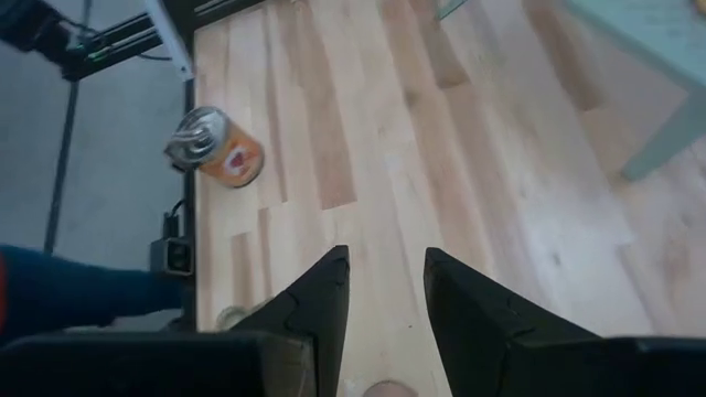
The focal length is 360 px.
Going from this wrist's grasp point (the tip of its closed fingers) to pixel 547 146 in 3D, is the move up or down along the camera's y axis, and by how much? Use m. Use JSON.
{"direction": "up", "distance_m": 0.079}

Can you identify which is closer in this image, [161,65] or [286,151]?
[286,151]

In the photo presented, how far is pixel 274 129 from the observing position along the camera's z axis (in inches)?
20.17

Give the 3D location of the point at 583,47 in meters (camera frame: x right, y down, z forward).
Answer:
(0.271, -0.182, 0.420)

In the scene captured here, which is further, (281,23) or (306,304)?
(281,23)

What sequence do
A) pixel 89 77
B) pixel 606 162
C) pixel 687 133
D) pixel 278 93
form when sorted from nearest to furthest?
1. pixel 687 133
2. pixel 606 162
3. pixel 278 93
4. pixel 89 77

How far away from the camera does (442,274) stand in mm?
87

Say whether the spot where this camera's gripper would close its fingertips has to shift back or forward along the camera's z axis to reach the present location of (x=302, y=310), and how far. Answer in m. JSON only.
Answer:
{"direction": "back", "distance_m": 0.043}

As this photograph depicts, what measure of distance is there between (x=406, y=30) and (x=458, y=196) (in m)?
0.261

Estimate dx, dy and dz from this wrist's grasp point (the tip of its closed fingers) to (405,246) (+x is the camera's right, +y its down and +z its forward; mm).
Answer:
(47, 33, 293)

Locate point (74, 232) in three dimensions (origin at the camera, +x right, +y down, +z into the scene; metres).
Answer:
(-1.403, 0.156, 1.776)

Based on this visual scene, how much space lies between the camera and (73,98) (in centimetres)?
216.2

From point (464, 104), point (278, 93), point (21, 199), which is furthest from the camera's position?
point (21, 199)

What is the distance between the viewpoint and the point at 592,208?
14.17 inches

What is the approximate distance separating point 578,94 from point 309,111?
13.15 inches

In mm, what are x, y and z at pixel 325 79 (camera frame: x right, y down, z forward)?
(-41, -175, 515)

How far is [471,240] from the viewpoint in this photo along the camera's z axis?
0.384m

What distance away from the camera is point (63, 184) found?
1919 mm

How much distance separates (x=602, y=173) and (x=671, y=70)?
14.9 centimetres

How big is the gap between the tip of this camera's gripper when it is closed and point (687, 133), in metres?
0.296

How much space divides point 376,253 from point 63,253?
1.989 metres

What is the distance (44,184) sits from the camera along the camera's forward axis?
1.963 m

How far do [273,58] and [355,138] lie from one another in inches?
8.42

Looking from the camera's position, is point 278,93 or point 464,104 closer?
point 464,104

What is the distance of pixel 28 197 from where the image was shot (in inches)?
77.30

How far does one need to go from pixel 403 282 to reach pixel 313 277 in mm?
322

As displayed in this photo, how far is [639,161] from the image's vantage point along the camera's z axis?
331 millimetres
